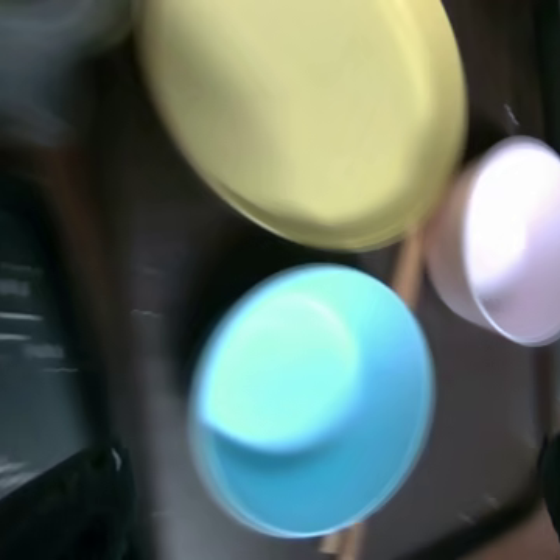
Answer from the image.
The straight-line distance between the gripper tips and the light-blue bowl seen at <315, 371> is 7.1 in.
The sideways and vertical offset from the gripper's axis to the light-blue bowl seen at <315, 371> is 0.4 in to the left and 3.6 in down.
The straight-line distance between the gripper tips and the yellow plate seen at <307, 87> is 8.9 in.
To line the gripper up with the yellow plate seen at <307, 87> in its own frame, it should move 0.5 in to the left and 1.8 in up.
